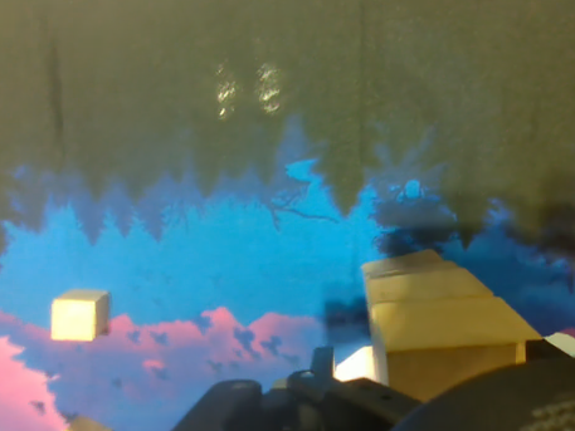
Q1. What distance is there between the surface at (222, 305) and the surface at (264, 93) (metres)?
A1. 0.168 m.

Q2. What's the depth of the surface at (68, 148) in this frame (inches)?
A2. 17.5 in.

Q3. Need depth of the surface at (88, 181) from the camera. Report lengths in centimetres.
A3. 44.8 cm.

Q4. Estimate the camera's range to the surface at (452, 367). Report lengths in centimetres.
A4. 19.2 cm.

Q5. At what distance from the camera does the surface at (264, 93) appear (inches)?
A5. 17.1 in.

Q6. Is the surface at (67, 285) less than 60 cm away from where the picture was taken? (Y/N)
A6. Y.

